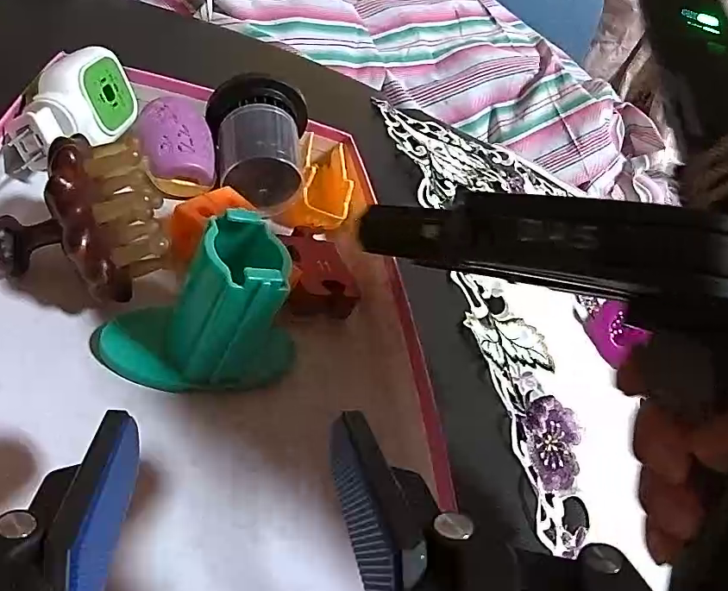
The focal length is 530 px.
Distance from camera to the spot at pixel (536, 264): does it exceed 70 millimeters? Yes
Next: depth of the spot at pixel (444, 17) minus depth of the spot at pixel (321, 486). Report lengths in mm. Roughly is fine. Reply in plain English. The spot at pixel (444, 17) is 590 millimeters farther back.
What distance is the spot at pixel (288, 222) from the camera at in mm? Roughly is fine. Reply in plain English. The spot at pixel (288, 222) sits about 274 millimeters away.
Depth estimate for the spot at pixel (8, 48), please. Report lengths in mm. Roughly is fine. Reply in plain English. I'd estimate 269 millimeters.
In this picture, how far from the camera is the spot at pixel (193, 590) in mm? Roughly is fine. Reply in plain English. Close to 134 millimeters.
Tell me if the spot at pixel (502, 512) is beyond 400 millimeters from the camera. No
